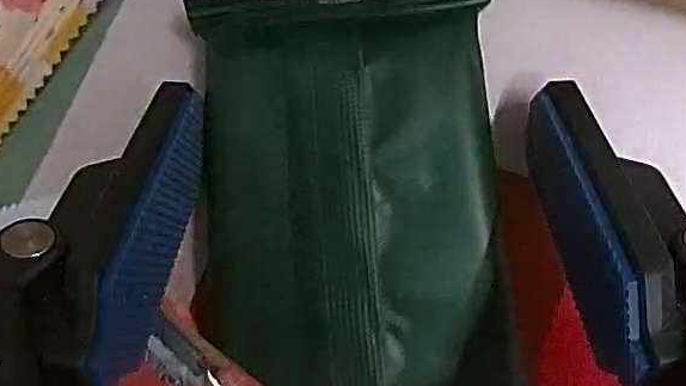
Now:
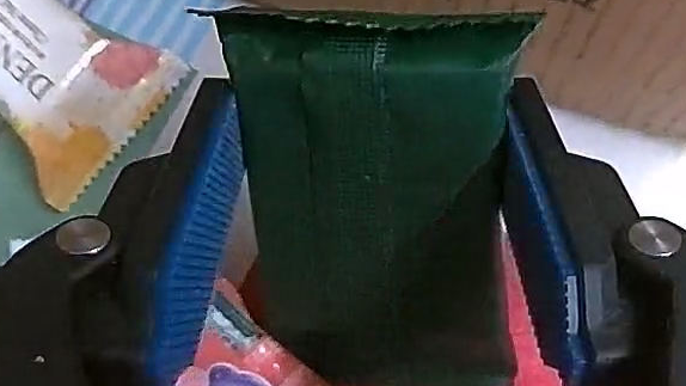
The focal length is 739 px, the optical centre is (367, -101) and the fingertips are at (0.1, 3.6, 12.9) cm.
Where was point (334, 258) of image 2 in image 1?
[319, 288]
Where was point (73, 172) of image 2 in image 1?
out of view
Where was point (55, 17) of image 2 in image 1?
out of view
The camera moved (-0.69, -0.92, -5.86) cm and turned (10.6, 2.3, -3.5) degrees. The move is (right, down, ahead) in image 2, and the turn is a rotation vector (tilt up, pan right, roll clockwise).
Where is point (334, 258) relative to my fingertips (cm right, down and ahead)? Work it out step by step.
In image 1: (319, 288)
Lens distortion: large, but it mostly cancels out here
Without the rotation = (319, 288) rotated by (-10.6, -2.3, 3.5) degrees = (250, 481)
Parallax in y = 481 − 258 = 223 px
Pixels from centre = 481 − (-101) = 582 px
Depth = (focal length × move down − pixels from centre × move ahead) / parallax = (739 × (-0.92) − 582 × (-5.86)) / 223 = (-679.88 − (-3410.52)) / 223 = 2730.64 / 223 = 12.2 cm
Right of the camera ≈ -0.6 cm
Down from the camera ≈ 6.5 cm
From the fingertips = (right, down, depth) − fingertips = (-0.6, 6.5, 12.2) − (0.1, 3.6, 12.9) = (-0.7, 2.9, -0.7) cm
Is that point where the fingertips would close? no
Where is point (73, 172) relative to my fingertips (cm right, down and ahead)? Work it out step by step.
In image 1: out of view, so can't triangulate
Depth ≈ 16.3 cm
Right of the camera ≈ -7.2 cm
Down from the camera ≈ 6.7 cm
From the fingertips = (right, down, depth) − fingertips = (-7.2, 6.7, 16.3) − (0.1, 3.6, 12.9) = (-7.3, 3.1, 3.4) cm
Is that point where the fingertips would close? no
